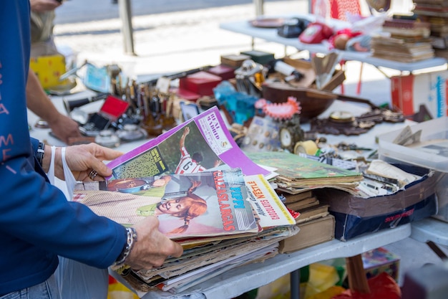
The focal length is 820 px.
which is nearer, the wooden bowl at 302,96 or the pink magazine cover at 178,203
pink magazine cover
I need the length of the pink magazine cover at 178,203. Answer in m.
0.28
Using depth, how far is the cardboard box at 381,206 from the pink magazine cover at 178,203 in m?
0.36
